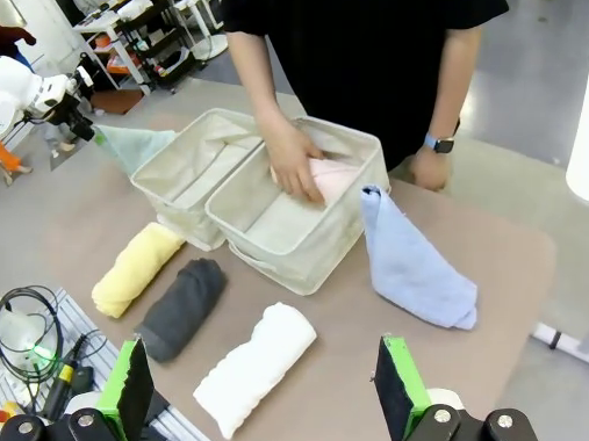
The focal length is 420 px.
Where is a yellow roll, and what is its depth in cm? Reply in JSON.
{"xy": [155, 244], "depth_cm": 84.9}
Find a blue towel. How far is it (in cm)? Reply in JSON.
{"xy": [410, 273], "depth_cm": 59.6}
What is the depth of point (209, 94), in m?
2.996
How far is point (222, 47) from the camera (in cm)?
336.7
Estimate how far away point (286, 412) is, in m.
0.616
